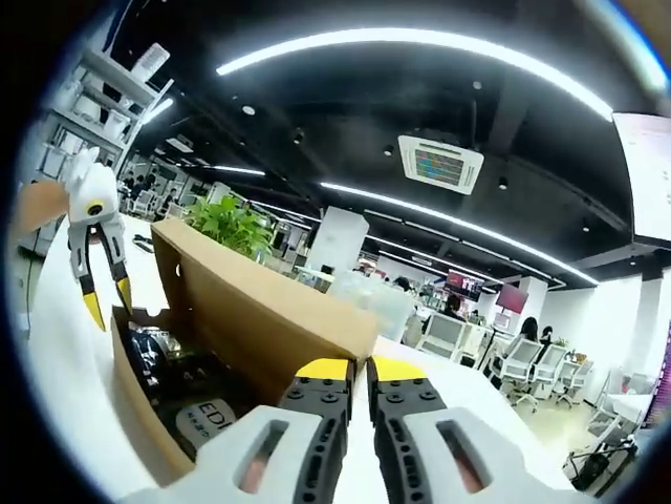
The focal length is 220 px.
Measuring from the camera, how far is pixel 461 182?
7.752ft

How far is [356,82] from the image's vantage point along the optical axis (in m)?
1.661

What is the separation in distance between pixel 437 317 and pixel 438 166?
5.922 ft

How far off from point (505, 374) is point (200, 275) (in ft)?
9.864

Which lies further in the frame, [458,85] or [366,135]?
[366,135]

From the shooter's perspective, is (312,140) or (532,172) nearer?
(532,172)

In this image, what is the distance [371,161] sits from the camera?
3007 mm

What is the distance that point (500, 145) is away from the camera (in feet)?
5.492

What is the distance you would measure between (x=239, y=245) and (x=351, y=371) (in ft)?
2.408

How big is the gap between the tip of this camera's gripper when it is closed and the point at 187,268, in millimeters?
264

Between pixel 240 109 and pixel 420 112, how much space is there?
2.588m

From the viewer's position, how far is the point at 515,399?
225.1 centimetres

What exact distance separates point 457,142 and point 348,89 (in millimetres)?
1276

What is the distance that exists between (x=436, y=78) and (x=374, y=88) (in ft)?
2.059

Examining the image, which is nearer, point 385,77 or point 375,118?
point 385,77

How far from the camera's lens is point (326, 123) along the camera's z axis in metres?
2.454

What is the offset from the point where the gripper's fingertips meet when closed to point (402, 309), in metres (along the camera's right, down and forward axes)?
(0.250, 0.220, 0.977)

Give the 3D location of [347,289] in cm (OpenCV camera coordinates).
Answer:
(-2.3, 18.1, 120.1)

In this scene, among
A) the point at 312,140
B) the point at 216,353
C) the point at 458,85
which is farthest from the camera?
the point at 312,140

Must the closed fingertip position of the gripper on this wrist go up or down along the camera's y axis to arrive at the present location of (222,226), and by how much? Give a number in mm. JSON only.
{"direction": "up", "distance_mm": 156}

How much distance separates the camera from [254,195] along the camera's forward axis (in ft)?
15.840

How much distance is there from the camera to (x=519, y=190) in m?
2.111

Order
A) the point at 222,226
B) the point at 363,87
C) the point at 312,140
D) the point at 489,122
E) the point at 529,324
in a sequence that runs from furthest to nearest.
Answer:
1. the point at 312,140
2. the point at 529,324
3. the point at 363,87
4. the point at 489,122
5. the point at 222,226

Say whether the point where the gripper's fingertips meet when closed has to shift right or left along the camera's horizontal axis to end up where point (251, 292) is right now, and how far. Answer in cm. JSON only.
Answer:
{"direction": "left", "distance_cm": 7.5}

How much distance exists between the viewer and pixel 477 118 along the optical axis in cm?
152.2

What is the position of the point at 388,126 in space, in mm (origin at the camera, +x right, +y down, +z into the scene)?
(417, -1473, 2175)

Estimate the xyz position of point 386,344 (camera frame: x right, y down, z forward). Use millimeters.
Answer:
(149, 383, 892)
